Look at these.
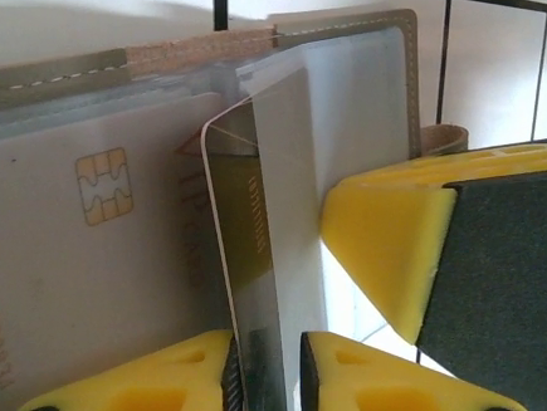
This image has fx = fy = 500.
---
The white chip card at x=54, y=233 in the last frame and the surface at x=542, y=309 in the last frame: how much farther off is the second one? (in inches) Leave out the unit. 0.8
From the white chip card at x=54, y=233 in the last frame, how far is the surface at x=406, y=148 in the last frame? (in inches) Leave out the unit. 4.4
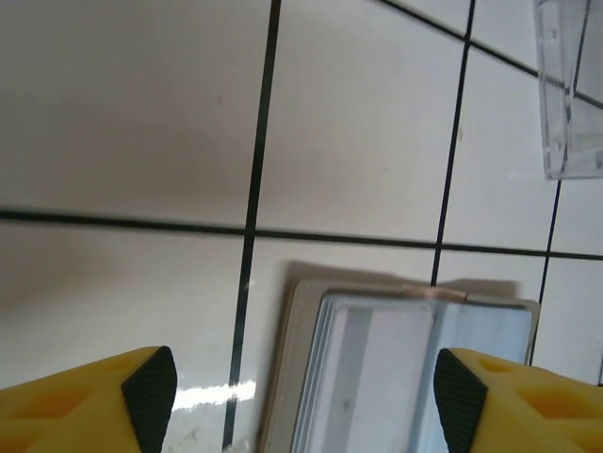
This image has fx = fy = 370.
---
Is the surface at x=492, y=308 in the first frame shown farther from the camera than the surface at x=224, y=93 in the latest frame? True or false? False.
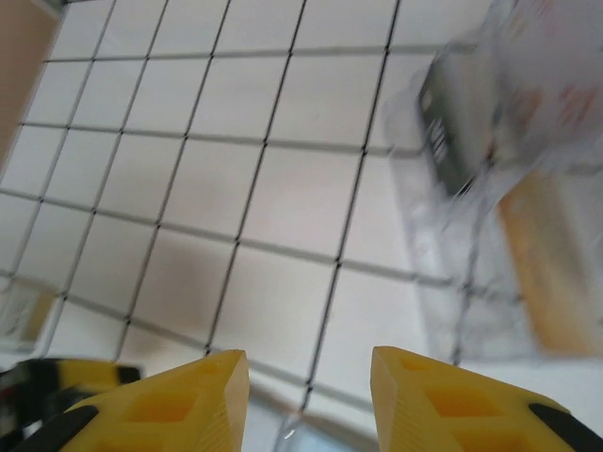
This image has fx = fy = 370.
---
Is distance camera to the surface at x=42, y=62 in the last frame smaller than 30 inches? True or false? True.
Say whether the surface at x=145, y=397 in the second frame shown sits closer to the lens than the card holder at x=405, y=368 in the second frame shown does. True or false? True.
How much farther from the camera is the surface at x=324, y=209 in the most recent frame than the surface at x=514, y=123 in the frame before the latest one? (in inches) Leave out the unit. 4.8
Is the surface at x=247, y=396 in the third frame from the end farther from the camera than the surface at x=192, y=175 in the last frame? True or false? False.
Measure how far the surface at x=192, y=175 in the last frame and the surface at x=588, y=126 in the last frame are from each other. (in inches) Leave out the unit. 12.8
